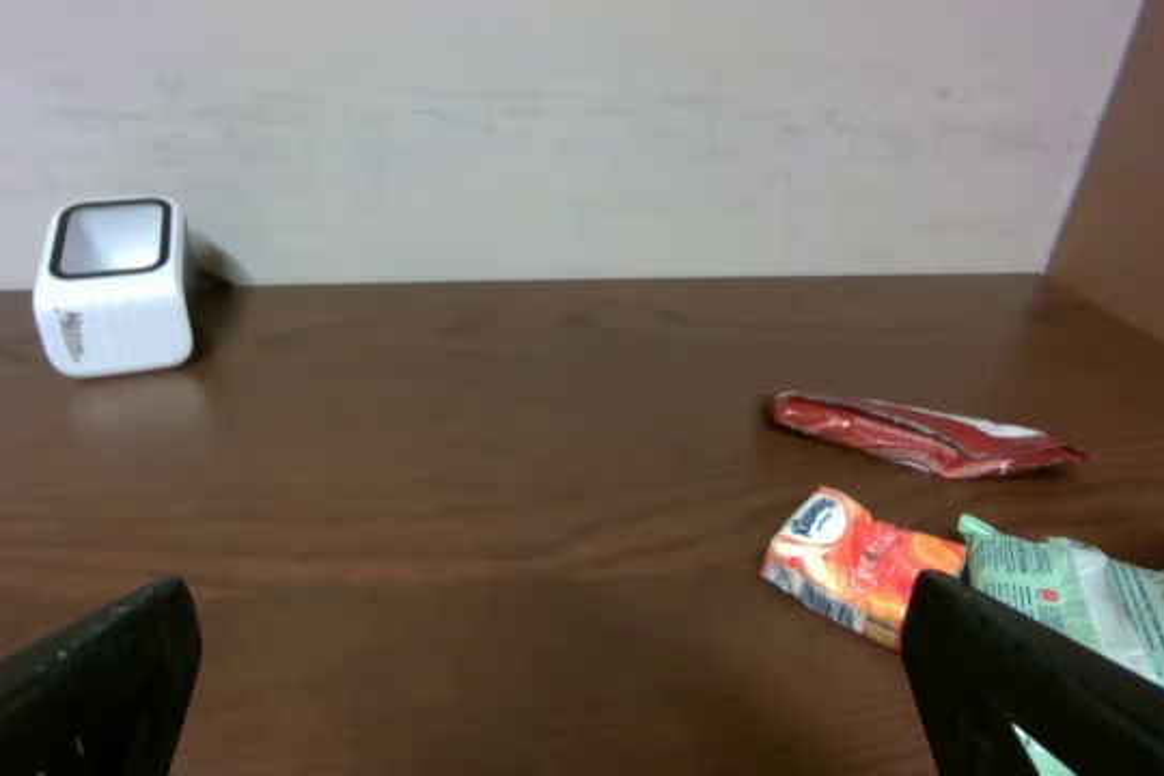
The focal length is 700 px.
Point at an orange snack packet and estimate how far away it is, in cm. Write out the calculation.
Position in the image: (843, 559)
Endpoints: (836, 620), (881, 522)
Span in the image = √((881 - 836)² + (620 - 522)²) = 108 px
Real span ≈ 4.9 cm
Depth = focal length · real span / span in the image = 700 · 4.9 / 108 = 31.8 cm
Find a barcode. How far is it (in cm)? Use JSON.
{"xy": [820, 602], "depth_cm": 30.7}
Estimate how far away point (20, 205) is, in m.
0.550
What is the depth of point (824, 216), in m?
0.623
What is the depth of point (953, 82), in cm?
57.4
